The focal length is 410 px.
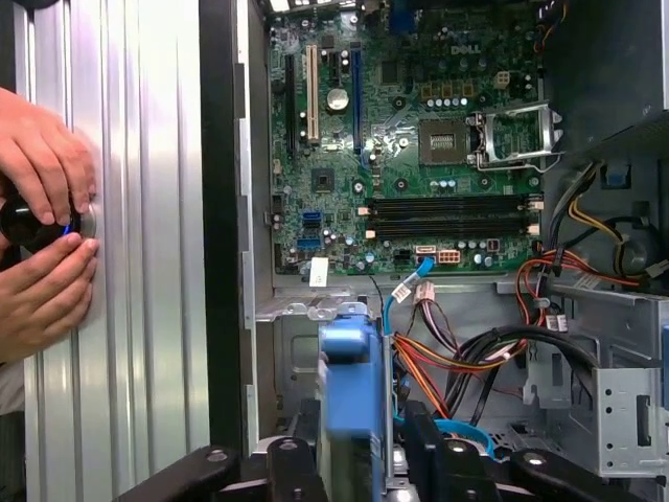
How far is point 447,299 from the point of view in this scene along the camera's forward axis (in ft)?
1.271

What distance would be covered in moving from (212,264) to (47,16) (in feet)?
1.283

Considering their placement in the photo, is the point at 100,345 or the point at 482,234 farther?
the point at 100,345

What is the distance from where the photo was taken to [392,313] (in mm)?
392

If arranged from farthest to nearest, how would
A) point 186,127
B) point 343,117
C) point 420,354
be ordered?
point 186,127 > point 343,117 > point 420,354

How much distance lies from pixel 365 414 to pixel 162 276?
12.63 inches

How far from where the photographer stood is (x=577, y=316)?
1.032 feet

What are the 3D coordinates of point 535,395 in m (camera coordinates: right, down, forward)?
(0.165, 0.114, 0.337)

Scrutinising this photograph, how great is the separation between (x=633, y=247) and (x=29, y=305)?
558 mm

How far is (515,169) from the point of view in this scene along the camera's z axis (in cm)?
37.2

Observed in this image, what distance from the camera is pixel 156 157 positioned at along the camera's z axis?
415mm

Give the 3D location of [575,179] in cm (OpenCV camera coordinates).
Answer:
(22.2, -7.1, 37.8)

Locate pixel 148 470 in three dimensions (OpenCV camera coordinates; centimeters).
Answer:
(-18.8, 21.6, 41.4)

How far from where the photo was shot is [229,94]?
230mm

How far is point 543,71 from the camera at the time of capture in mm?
373

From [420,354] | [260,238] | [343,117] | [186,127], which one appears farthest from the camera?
[186,127]

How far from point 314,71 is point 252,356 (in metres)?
0.266

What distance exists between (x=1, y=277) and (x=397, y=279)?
0.362m

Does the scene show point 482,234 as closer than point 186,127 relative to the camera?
Yes

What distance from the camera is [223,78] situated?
0.756 feet

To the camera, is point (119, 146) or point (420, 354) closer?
point (420, 354)

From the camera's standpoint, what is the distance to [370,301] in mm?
384

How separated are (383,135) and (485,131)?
0.299ft
